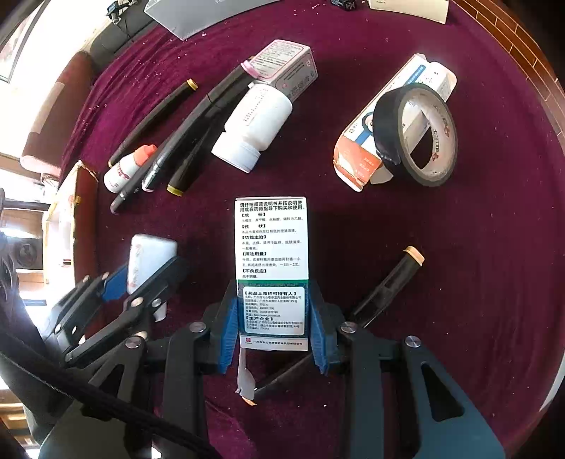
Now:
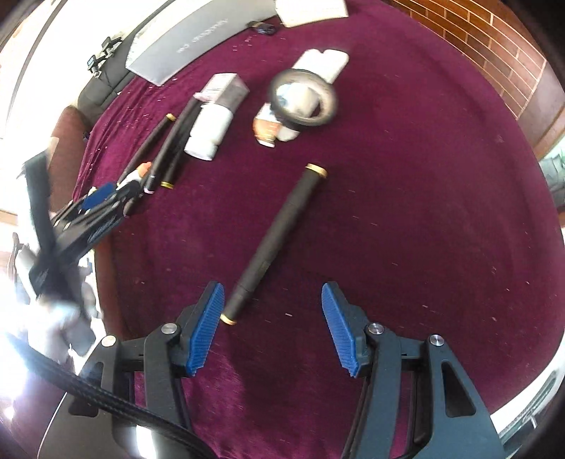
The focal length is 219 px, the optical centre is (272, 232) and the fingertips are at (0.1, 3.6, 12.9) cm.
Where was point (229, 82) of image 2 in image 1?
[298, 57]
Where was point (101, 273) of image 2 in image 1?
[83, 275]
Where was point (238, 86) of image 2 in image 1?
[308, 66]
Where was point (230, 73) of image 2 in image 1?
[296, 43]
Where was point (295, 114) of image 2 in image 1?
[410, 158]
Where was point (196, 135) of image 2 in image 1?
[233, 129]
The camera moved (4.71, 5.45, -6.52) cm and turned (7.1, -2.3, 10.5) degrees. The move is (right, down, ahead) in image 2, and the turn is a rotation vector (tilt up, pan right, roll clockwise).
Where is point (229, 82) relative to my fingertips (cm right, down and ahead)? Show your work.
In image 1: (298, 57)
Lens distortion: too large to triangulate
Depth by eye ≈ 18.5 cm
Right of the camera ≈ -4.4 cm
Down from the camera ≈ -15.6 cm
Offset = (right, down, depth) − fingertips = (-4.4, -15.6, 18.5) − (0.1, 3.6, 12.9) = (-4.5, -19.2, 5.6) cm
Between the fingers? no
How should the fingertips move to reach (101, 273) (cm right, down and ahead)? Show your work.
In image 1: (83, 275)
Lens distortion: too large to triangulate
Depth by eye ≈ 23.6 cm
Right of the camera ≈ -24.2 cm
Down from the camera ≈ 5.8 cm
Offset = (right, down, depth) − fingertips = (-24.2, 5.8, 23.6) − (0.1, 3.6, 12.9) = (-24.3, 2.2, 10.7) cm
Between the fingers? no
